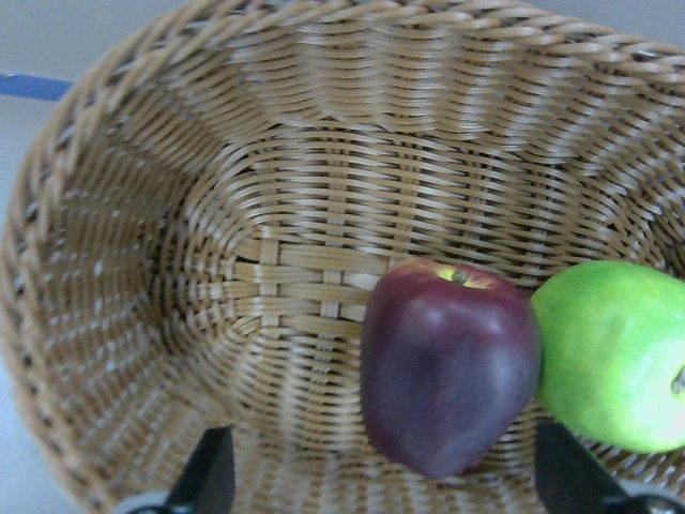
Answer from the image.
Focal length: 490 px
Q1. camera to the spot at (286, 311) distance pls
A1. roughly 9 inches

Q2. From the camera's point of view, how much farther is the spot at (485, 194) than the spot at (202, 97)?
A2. roughly 2 inches

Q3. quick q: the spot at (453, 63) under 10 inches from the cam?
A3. yes

